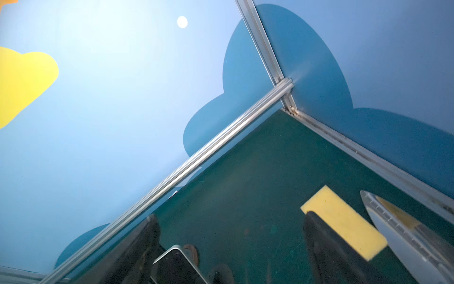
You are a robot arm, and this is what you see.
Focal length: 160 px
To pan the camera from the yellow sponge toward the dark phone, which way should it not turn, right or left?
right

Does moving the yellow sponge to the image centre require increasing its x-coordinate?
no

